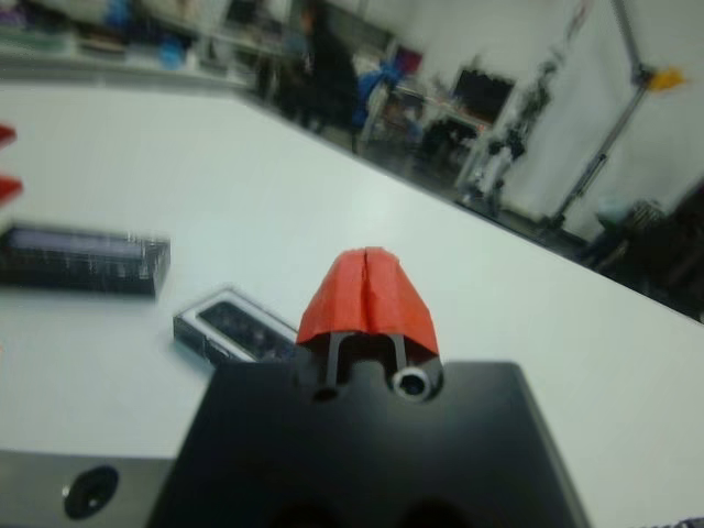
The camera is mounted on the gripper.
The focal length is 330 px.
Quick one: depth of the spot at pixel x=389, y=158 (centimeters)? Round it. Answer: 351 cm
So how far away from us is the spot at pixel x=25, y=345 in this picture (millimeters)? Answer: 194 mm
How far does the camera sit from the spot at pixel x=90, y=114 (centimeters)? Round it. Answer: 50 cm
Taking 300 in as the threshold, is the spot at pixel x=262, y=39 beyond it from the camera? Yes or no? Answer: no
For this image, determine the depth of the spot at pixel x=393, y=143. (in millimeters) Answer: 3928 mm
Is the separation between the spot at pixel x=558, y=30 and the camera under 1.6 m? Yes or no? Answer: no
